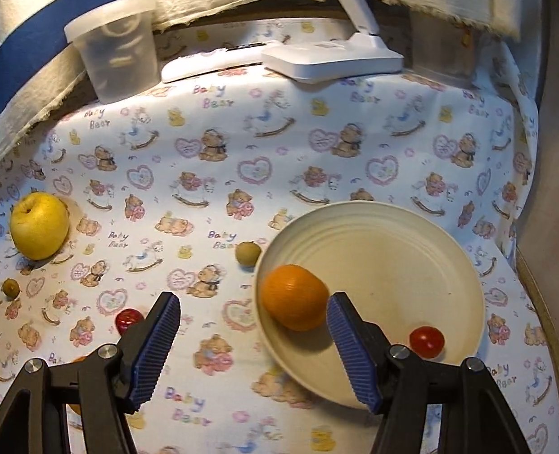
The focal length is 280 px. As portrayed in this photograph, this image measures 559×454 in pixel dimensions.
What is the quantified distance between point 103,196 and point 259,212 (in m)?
0.202

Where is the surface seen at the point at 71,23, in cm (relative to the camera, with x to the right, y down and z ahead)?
(-19.8, -20.4, 15.6)

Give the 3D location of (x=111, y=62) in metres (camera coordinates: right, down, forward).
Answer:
(-0.165, -0.167, 0.203)

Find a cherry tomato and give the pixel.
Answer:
(426, 341)

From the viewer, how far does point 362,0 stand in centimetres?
18.7

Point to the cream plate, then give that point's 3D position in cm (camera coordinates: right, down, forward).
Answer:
[412,236], at (13.0, 1.0, 24.9)

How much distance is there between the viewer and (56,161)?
25.7cm

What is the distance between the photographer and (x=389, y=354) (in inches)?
2.91

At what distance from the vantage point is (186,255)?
10.51 inches

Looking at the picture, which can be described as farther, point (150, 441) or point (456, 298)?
point (456, 298)

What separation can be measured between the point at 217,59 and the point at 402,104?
0.191 metres

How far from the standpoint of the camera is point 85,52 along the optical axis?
0.621ft

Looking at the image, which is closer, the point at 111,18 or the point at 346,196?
the point at 111,18

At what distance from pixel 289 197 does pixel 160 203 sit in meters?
0.150

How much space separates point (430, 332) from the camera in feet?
0.554

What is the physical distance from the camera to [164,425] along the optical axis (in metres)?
0.146

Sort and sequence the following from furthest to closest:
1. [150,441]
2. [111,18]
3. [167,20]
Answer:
[167,20] > [111,18] > [150,441]

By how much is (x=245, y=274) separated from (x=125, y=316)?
11.3 cm

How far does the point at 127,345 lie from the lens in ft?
0.232

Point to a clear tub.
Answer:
(116,52)
